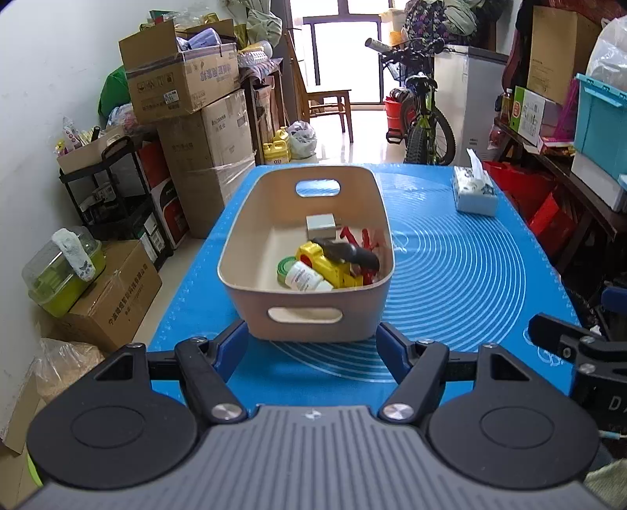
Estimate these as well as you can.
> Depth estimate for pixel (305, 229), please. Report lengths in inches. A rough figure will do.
22 in.
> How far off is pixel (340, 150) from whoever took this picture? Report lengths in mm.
2116 mm.
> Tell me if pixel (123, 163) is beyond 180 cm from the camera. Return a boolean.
False
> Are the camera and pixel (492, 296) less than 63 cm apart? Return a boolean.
True
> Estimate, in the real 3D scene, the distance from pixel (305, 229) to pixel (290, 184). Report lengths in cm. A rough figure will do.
9 cm.
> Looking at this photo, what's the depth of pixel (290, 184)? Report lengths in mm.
529 mm.
